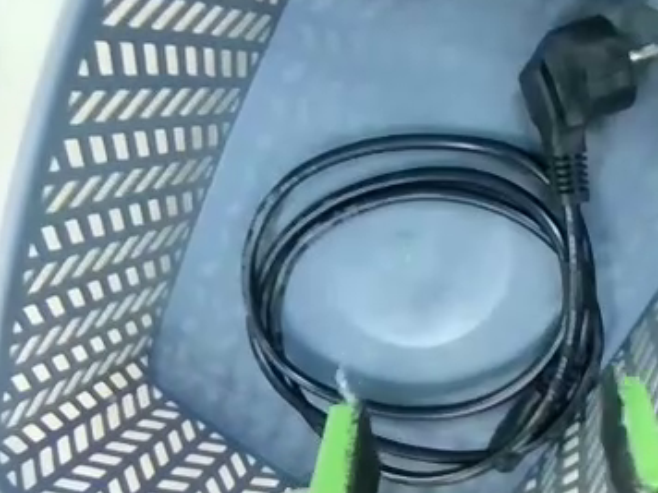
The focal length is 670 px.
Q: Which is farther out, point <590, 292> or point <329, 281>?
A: point <329, 281>
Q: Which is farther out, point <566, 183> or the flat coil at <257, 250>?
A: flat coil at <257, 250>
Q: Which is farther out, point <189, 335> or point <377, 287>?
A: point <189, 335>
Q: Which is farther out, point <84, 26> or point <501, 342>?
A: point <501, 342>
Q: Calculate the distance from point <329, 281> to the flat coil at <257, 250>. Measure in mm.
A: 36
